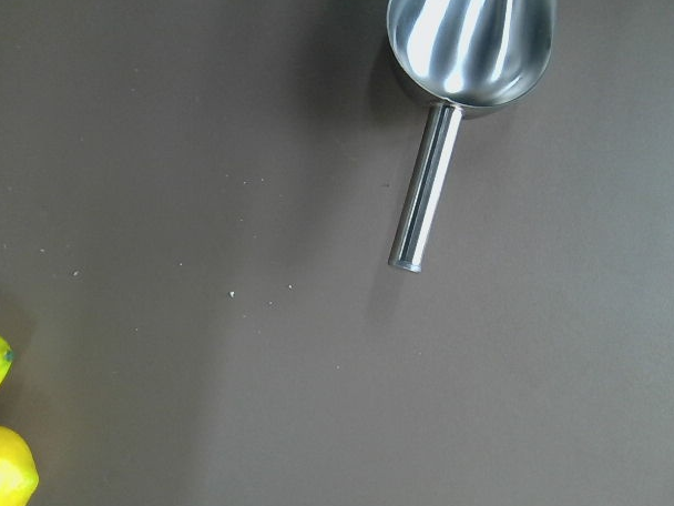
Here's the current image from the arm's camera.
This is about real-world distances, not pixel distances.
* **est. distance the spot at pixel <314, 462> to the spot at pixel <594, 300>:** 217 mm
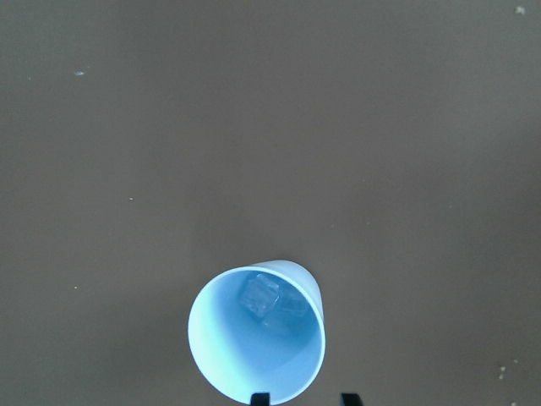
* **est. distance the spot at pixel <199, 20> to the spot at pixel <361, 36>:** 126 mm
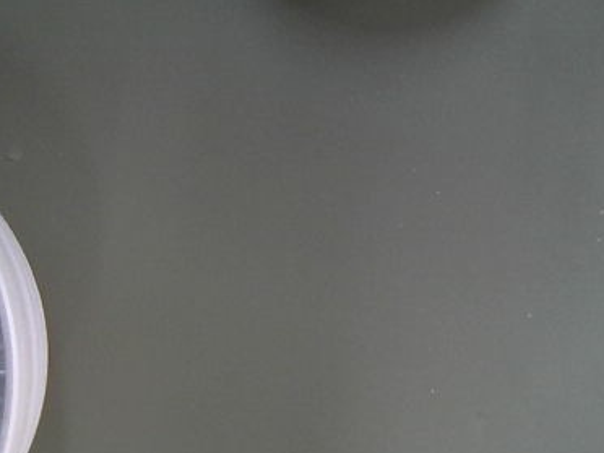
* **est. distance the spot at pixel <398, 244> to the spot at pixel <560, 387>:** 96 mm
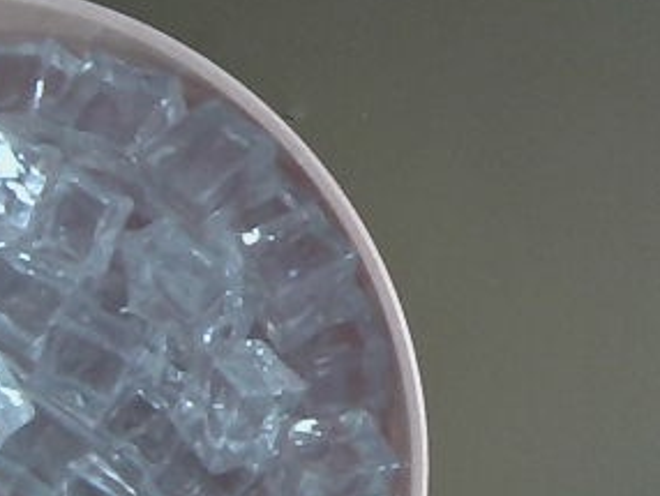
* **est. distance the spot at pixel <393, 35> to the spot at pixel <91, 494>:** 150 mm
